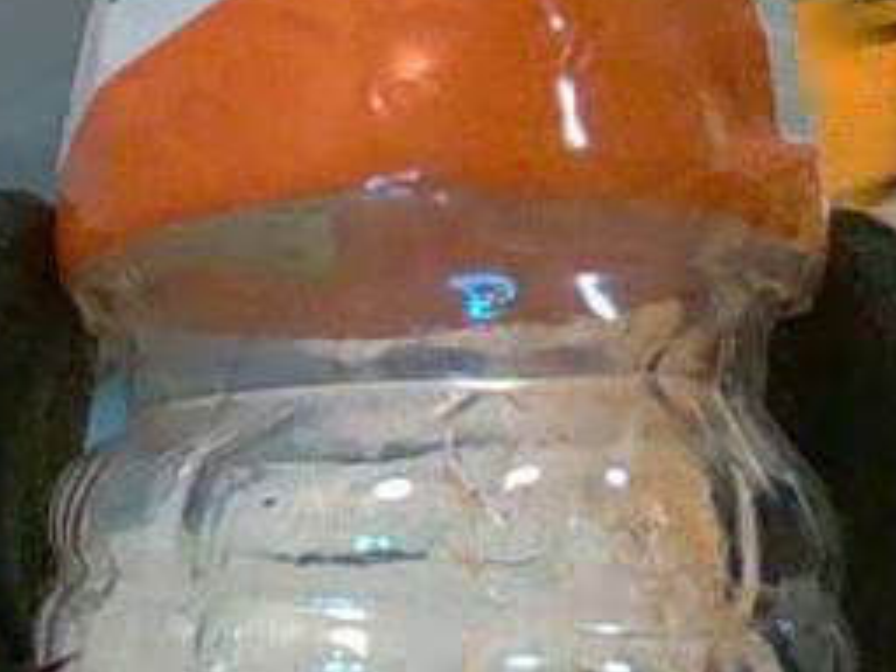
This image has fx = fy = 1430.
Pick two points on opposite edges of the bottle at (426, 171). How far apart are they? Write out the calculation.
Physical size ~ 4.2 cm
Opposite edges: (64, 171), (813, 171)
Size in the image = 813 - 64 = 749 px
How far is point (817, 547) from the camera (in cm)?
7.3
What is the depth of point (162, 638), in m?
0.07
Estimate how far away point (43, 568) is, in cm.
7.9
